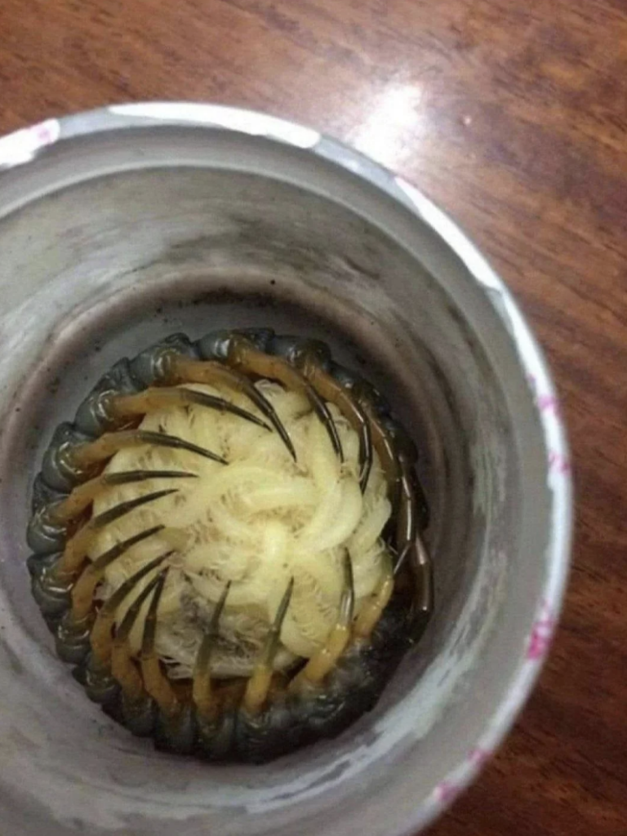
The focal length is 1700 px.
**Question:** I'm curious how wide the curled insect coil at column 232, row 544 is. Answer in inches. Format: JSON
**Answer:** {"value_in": 1.8}

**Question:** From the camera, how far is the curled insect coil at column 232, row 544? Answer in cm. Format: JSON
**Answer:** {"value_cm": 19.7}

